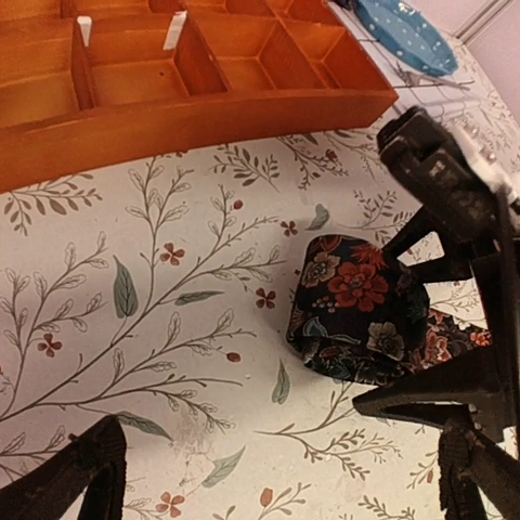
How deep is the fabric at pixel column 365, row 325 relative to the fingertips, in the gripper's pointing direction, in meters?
0.085 m

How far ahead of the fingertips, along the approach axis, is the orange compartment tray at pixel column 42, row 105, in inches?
6.3 in

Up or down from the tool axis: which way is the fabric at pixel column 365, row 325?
Down

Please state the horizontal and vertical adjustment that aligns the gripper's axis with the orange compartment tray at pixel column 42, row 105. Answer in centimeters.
16.1 cm to the left, 9.2 cm up

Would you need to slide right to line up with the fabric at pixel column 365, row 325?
Yes

